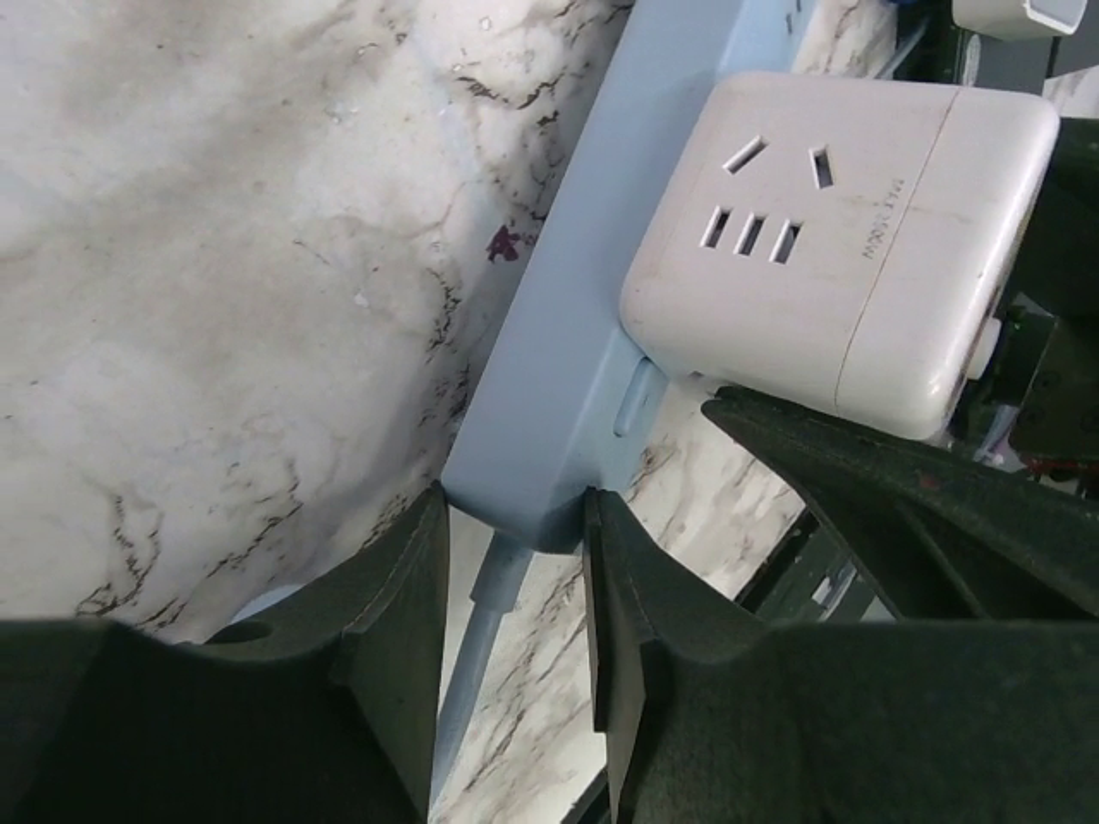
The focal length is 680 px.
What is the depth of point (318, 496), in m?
0.150
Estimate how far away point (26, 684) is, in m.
0.034
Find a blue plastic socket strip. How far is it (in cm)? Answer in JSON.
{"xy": [567, 402], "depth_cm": 13.4}
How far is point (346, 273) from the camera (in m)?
0.139
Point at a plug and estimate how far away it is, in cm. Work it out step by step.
Pixel: (826, 256)
Edge pixels: (668, 186), (1005, 276)
Span in the image = √((1005 − 668)² + (276 − 186)²) = 349 px
True span ≈ 5.8 cm
Distance from the camera = focal length × true span / span in the image = 680 × 5.8 / 349 = 11.3 cm
